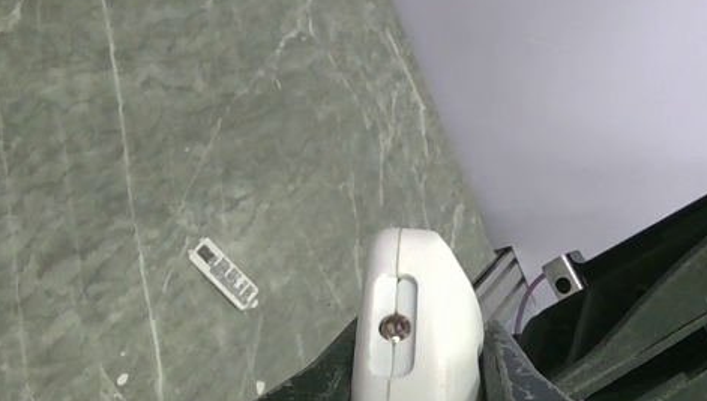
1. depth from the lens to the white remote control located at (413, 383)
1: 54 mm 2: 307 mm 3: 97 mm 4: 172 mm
3: 97 mm
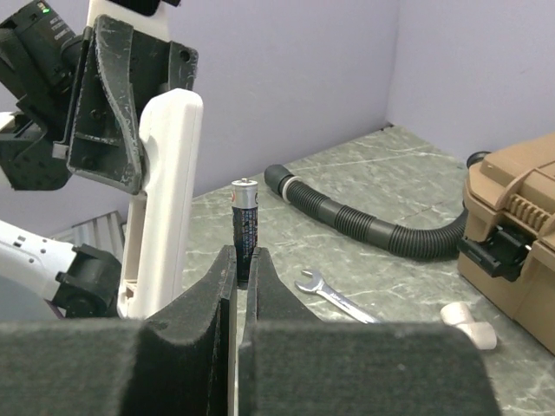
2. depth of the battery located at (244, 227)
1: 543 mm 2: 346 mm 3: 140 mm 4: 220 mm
3: 140 mm
